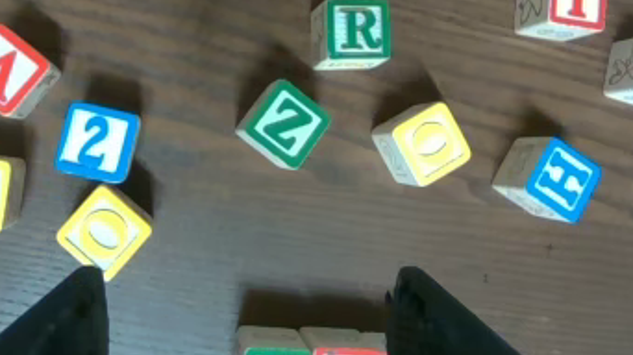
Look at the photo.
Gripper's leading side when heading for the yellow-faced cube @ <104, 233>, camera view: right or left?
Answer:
left
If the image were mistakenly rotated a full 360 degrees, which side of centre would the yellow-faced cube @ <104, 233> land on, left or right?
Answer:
left
